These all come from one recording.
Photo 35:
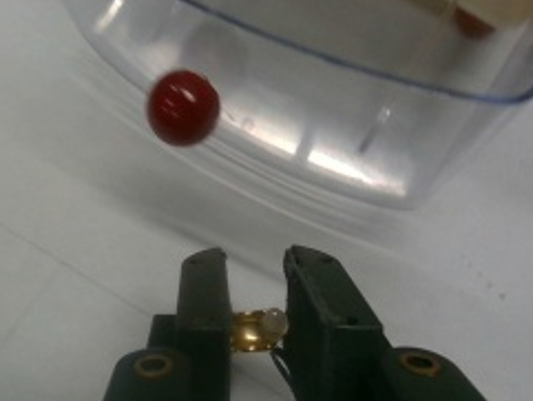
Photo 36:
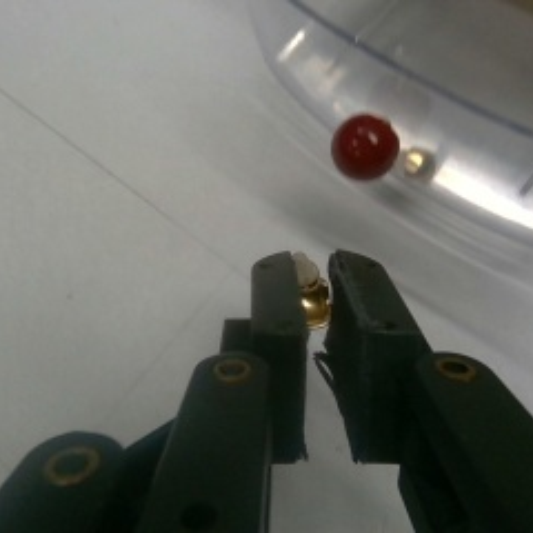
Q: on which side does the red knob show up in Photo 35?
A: Left
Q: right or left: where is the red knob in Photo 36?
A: Right
